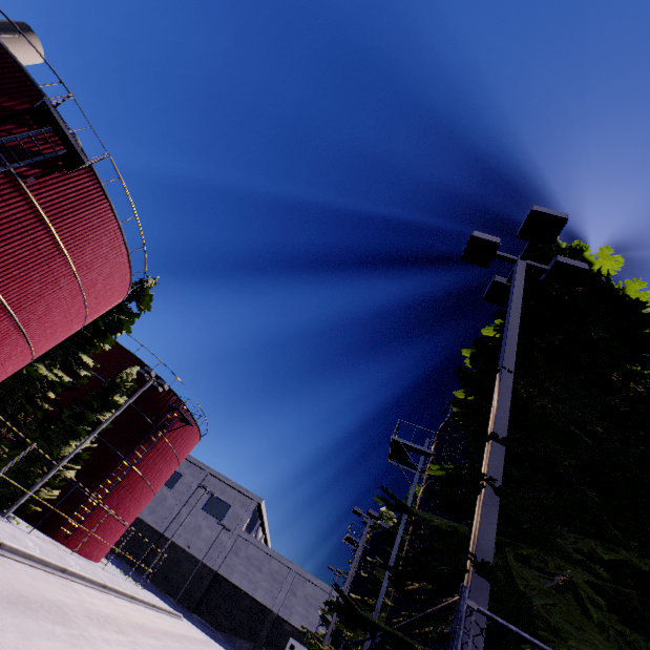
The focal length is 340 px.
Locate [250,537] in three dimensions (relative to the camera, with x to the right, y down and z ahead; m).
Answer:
(-11.03, 31.53, 50.57)

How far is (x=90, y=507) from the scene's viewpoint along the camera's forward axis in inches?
995

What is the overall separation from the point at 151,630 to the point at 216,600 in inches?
1543

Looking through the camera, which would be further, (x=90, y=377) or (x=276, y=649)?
(x=276, y=649)

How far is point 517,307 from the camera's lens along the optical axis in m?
6.24

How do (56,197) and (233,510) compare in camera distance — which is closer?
(56,197)

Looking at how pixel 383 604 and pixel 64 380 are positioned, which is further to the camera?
pixel 64 380

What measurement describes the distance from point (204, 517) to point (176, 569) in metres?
6.97

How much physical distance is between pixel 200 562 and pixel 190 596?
389 cm

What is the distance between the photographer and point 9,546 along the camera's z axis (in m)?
12.9

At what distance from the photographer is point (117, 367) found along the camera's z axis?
2823 cm

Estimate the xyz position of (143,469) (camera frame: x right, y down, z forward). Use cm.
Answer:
(-1528, 1220, 2865)

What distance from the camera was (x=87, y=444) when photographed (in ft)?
74.8

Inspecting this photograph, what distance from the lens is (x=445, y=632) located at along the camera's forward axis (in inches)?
183

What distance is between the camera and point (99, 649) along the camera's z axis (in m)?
10.2

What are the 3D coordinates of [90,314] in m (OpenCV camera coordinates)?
(-14.02, -0.64, 20.28)

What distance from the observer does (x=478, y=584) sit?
3256mm

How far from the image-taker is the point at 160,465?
30.3m

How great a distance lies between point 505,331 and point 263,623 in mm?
60300

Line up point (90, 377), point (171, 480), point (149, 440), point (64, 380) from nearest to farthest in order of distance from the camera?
point (64, 380) → point (90, 377) → point (149, 440) → point (171, 480)

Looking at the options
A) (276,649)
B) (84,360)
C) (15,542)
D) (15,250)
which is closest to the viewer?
(15,250)

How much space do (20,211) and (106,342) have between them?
1313 centimetres

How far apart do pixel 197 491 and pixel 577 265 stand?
202 ft
